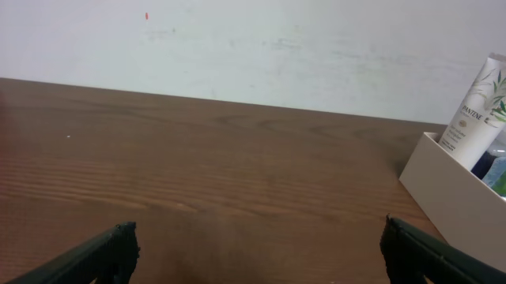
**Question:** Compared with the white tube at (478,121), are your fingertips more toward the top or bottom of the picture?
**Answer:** The fingertips are closer to the bottom edge than the white tube at (478,121).

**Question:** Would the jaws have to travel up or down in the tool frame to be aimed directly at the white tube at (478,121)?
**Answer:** Move down.

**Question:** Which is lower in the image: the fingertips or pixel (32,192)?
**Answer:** In the image, the fingertips appear lower than pixel (32,192).

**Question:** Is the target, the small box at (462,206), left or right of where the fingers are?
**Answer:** For the small box at (462,206), it's right.

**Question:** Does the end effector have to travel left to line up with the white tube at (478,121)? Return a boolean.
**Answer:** False

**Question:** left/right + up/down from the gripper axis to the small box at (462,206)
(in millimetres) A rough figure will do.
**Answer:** Go 247 millimetres right and 128 millimetres down.

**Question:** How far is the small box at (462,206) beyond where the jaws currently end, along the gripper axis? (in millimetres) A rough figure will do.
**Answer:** Roughly 167 millimetres.

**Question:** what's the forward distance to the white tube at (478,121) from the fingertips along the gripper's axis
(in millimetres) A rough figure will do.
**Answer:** Close to 219 millimetres.

